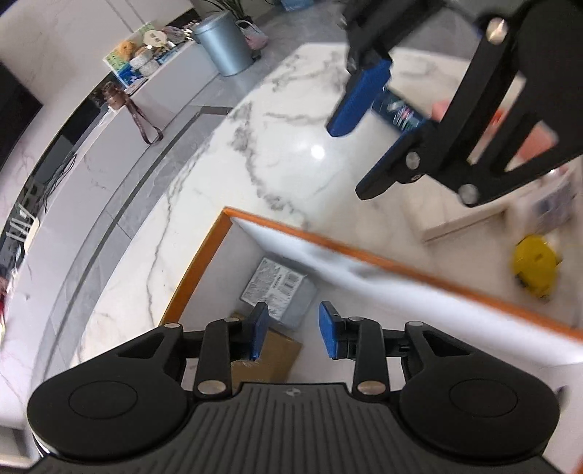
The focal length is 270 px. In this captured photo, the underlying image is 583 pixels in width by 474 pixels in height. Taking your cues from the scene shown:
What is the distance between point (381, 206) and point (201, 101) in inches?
56.91

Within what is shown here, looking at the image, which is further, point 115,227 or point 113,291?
point 115,227

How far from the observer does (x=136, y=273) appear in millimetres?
354

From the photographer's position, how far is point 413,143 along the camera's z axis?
81mm

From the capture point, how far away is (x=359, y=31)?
8.4 cm

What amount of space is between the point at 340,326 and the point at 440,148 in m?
0.077

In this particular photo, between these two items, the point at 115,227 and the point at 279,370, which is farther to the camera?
the point at 115,227

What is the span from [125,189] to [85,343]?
44.83 inches

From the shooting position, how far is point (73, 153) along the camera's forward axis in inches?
44.95

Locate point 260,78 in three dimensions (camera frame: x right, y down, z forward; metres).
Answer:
(-0.172, -0.850, 1.216)

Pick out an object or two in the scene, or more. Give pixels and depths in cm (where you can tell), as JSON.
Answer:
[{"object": "brown carton", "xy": [271, 352]}, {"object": "orange box", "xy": [204, 263]}, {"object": "small grey labelled box", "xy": [276, 287]}, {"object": "dark blue tube", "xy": [399, 109], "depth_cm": 27.2}, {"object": "grey bin", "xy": [224, 47], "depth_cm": 118.0}, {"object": "yellow tape measure", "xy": [533, 264]}]

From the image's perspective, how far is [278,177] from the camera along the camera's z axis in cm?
32.9

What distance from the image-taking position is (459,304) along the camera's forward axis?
0.118m

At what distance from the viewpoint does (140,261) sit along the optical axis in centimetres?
36.0

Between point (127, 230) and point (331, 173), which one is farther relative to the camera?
point (127, 230)

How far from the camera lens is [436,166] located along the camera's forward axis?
7.4 centimetres

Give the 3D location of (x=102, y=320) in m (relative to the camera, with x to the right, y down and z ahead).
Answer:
(-0.306, 0.123, 0.345)

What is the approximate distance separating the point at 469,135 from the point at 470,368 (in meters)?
0.066
